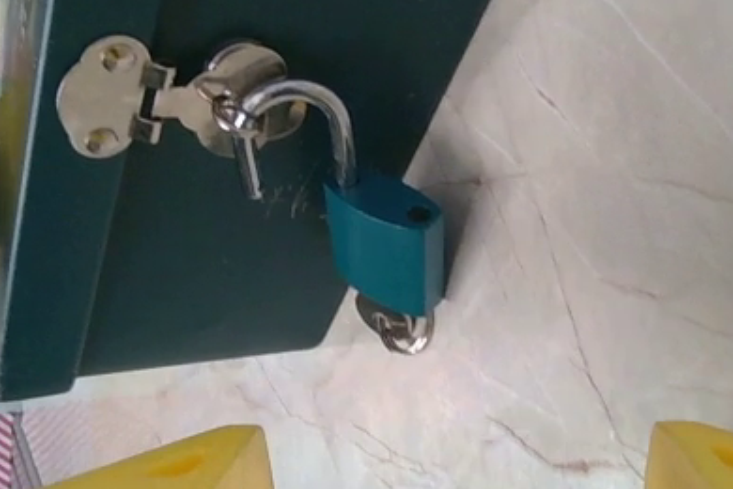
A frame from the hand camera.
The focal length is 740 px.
- Imagine looking back at the camera from the far side of the scene. Would the key at 399,331 be on your left or right compared to the silver hasp at 136,106?
- Left
- Between the claim that the silver hasp at 136,106 is further left than the key at 399,331 and the claim that the key at 399,331 is further left than the silver hasp at 136,106, which is correct, the first claim or the second claim?
- The first claim
